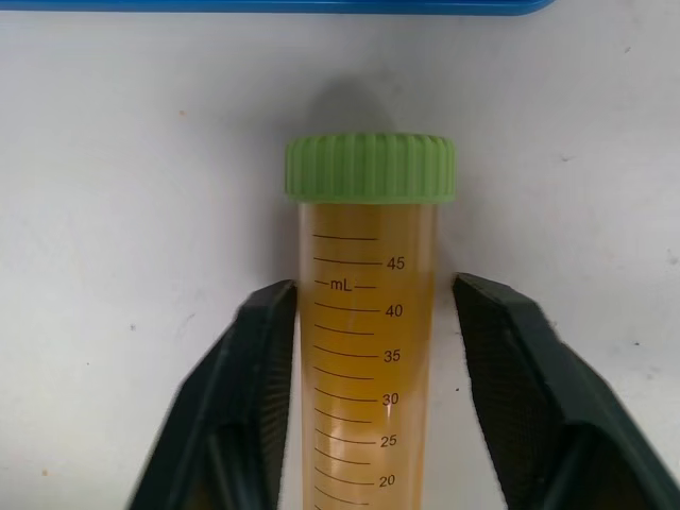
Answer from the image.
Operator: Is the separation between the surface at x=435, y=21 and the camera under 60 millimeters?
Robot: Nope.
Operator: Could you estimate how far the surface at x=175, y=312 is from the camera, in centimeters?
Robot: About 12.0 centimeters.
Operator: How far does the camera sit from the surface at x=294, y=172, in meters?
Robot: About 0.090 meters.
